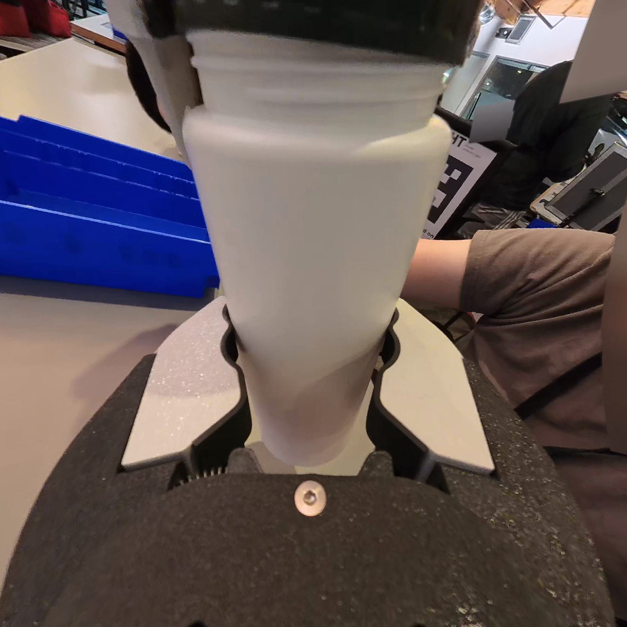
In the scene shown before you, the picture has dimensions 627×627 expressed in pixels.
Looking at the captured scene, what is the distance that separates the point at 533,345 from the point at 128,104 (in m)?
1.21

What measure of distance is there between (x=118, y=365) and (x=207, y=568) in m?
0.30

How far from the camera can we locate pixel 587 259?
30.1 centimetres

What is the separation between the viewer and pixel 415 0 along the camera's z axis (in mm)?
41

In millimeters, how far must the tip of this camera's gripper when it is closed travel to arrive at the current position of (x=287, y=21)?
110

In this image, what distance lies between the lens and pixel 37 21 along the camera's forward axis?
3.07 meters

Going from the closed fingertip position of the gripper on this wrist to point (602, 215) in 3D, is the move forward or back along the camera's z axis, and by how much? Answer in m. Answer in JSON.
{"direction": "forward", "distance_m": 0.975}

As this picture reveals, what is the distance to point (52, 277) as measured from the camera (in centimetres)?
30.6

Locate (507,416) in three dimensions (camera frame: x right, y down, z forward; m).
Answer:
(0.052, 0.027, 0.070)

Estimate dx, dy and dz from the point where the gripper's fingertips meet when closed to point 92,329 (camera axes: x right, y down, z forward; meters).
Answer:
(-0.241, 0.026, 0.145)

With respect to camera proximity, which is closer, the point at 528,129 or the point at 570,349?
the point at 570,349

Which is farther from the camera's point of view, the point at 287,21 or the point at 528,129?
the point at 528,129

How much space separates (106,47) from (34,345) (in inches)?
71.60

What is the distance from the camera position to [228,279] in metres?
0.08

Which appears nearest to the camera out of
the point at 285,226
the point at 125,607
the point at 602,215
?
the point at 125,607

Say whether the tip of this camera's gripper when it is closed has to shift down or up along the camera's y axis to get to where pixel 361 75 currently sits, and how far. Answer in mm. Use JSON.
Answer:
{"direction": "up", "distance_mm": 33}

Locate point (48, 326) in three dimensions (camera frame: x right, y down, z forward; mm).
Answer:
(-276, 13, 275)

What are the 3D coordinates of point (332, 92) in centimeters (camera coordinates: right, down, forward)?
(0.3, -3.9, 4.7)

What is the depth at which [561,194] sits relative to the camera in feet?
4.09

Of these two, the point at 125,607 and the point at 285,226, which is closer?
the point at 125,607

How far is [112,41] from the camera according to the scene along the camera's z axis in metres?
1.22

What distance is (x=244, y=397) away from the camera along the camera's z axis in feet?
0.24

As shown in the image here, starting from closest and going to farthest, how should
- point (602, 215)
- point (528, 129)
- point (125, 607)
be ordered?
1. point (125, 607)
2. point (602, 215)
3. point (528, 129)

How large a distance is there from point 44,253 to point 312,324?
1.164ft

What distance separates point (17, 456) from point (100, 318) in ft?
0.47

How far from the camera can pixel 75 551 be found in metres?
0.04

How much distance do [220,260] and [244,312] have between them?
0.060 ft
